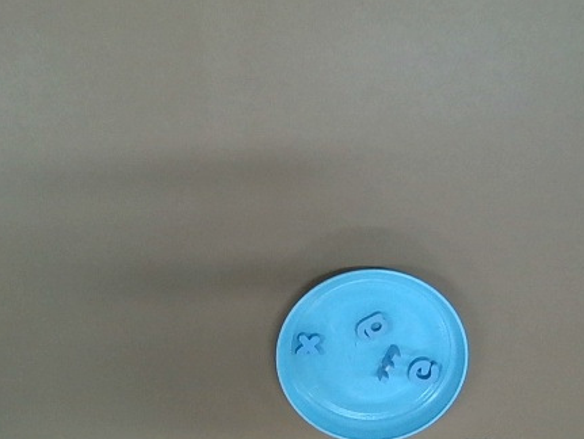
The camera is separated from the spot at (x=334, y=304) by 53.9 cm.
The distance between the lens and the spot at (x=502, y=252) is 51.4 cm.
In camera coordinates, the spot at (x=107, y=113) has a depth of 52.6 cm.
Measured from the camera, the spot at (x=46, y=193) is 54.8 cm away.
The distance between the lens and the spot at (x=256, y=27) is 49.6 cm.
